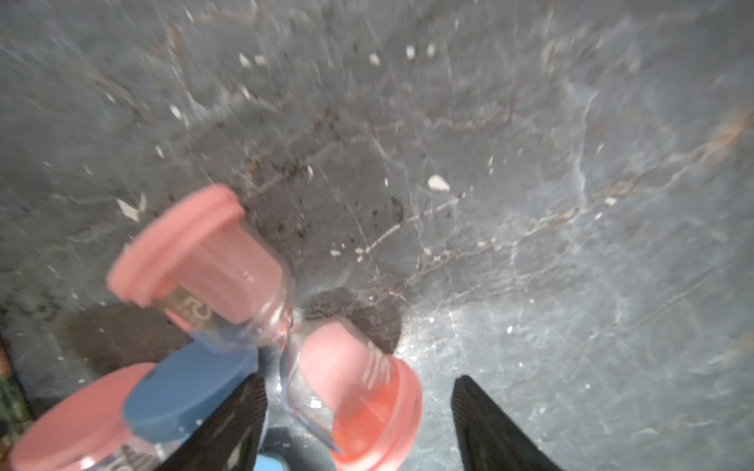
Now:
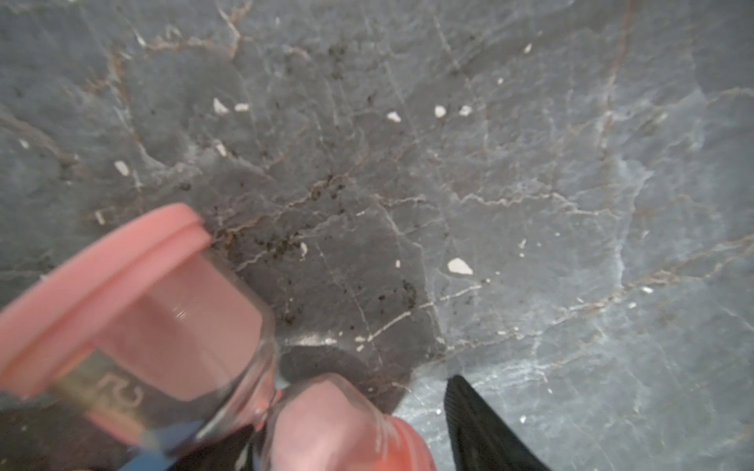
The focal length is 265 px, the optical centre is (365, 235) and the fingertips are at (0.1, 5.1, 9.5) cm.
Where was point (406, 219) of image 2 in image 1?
[390, 143]
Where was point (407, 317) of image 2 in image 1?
[397, 230]
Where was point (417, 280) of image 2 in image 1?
[403, 196]
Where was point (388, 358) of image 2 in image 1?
[384, 268]
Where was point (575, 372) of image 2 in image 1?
[553, 282]
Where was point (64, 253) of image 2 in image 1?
[135, 182]
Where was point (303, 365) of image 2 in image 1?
[314, 274]
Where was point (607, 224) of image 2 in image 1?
[563, 140]
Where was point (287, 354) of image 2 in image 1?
[301, 264]
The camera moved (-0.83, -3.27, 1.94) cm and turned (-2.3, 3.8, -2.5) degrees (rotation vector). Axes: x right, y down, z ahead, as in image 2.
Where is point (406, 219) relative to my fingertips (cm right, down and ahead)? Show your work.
In image 1: (390, 143)
Lens distortion: small
Corrected for the turn = (390, 143) rotated by (2.3, -3.8, 2.5) degrees = (377, 132)
Disparity in y = 132 - 219 = -87 px
Pixels from centre = 132 - 235 = -103 px
Depth = (focal length × move down - pixels from centre × move ahead) / disparity = (265 × (-3.27) - (-103) × 1.94) / (-87) = (-866.55 - (-199.82)) / (-87) = -666.73 / (-87) = 7.7 cm
Right of the camera = (x - centre x) × depth / focal length = (406 - 365) × 7.7 / 265 = 1.2 cm
Down from the camera = (y - centre y) × depth / focal length = (219 - 235) × 7.7 / 265 = -0.5 cm
Offset = (right, down, depth) - fingertips = (1.2, -0.5, 7.7) - (0.1, 5.1, 9.5) = (1.1, -5.6, -1.8) cm
If I closed now, would that point be between the fingertips? no
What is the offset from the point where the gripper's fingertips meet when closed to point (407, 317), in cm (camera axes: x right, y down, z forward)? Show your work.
In image 1: (397, 230)
Lens distortion: small
Corrected for the turn = (397, 230) rotated by (2.3, -3.8, 2.5) degrees = (380, 220)
Disparity in y = 220 - 317 = -97 px
Pixels from centre = 220 - 235 = -15 px
Depth = (focal length × move down - pixels from centre × move ahead) / disparity = (265 × (-3.27) - (-15) × 1.94) / (-97) = (-866.55 - (-29.1)) / (-97) = -837.45 / (-97) = 8.6 cm
Right of the camera ≈ 1.4 cm
Down from the camera ≈ 2.5 cm
Offset = (right, down, depth) - fingertips = (1.4, 2.5, 8.6) - (0.1, 5.1, 9.5) = (1.3, -2.6, -0.9) cm
If I closed now, would that point be between the fingertips? no
